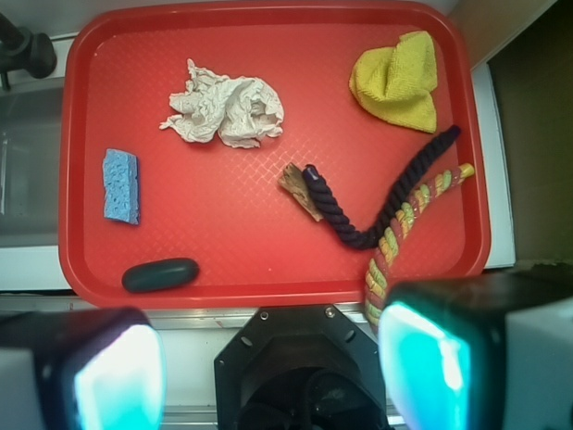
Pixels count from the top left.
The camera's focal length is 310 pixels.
Kindly provide the distance between the red tray at (224, 225) and the yellow cloth at (397, 81). Use mm. -> 213
Between point (444, 37) and point (437, 31), how far is it (mm)? -> 11
Seen from the camera, which is farther off, point (444, 37) or point (559, 56)? -> point (444, 37)
what is distance of the yellow cloth at (397, 81) to the camera
Use mm. -> 283
How far is point (566, 36) to point (203, 353) (mm)? -> 438
what depth is the red tray at (224, 225) at
Use mm. -> 298
For this image, is point (437, 31) less than 100 mm away from the camera? (Y/N) -> N
